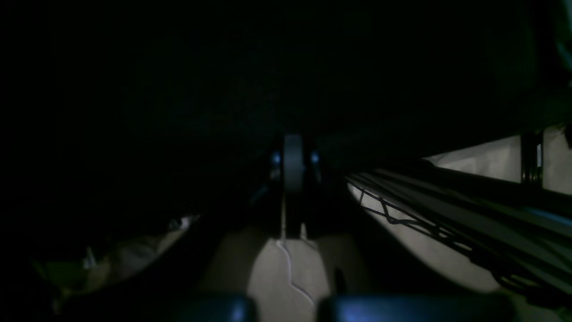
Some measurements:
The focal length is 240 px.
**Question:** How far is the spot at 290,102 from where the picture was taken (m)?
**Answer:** around 0.133 m

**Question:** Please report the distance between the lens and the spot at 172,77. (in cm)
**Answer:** around 12.3 cm

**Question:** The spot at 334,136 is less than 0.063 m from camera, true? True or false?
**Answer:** false

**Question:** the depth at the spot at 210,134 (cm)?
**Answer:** around 12.9 cm

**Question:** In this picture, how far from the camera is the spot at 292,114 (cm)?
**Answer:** around 13.4 cm

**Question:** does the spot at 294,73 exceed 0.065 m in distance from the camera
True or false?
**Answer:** true

